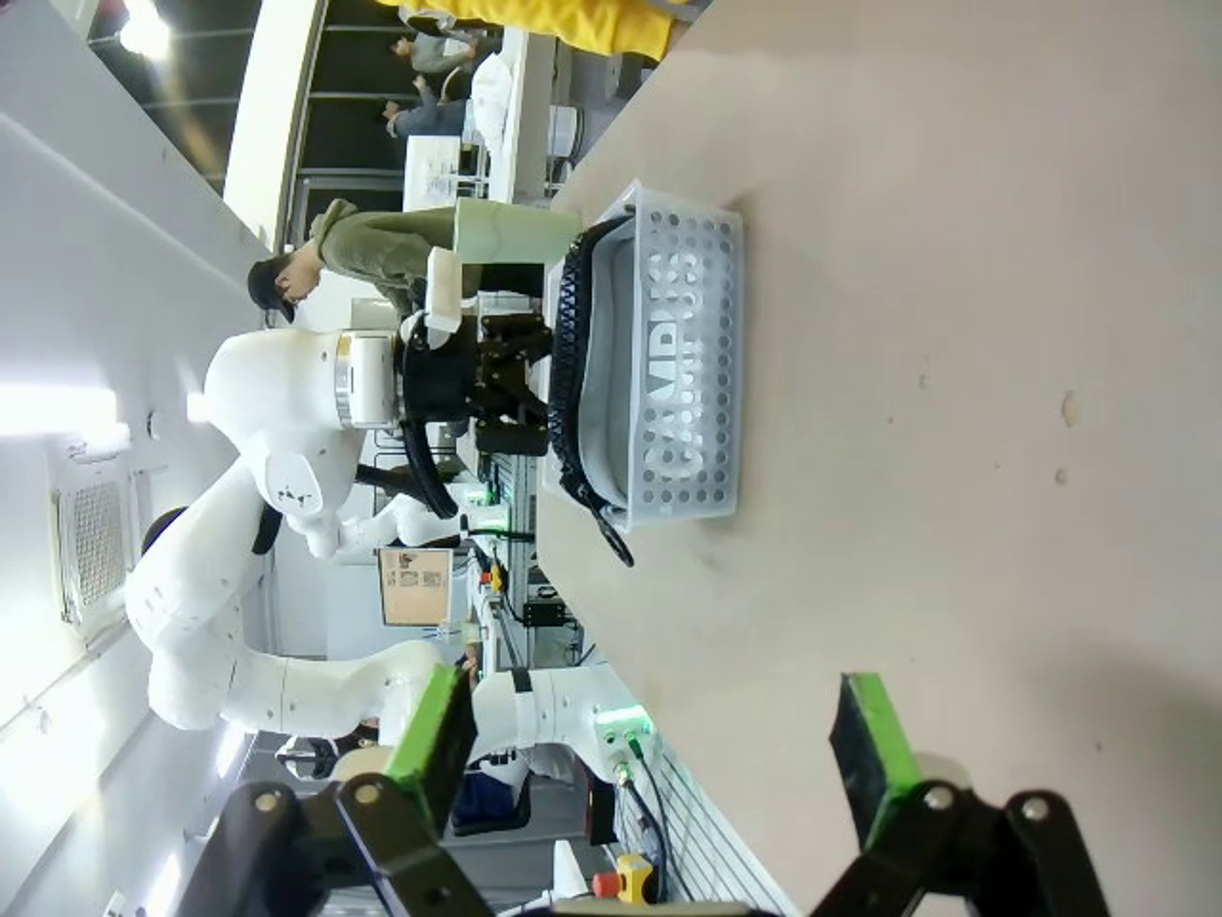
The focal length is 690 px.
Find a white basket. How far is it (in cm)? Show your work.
Location: (659, 449)
Opposite edges: (655, 519), (668, 195)
Size in pixels = sqrt((668 - 655)**2 + (519 - 195)**2) = 324 px
Actual size ~ 20.0 cm
Distance from the camera = focal length * actual size / size in pixels = 690 * 20.0 / 324 = 42.6 cm
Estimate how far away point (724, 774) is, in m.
0.44
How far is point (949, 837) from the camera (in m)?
0.08
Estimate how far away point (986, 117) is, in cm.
21.6
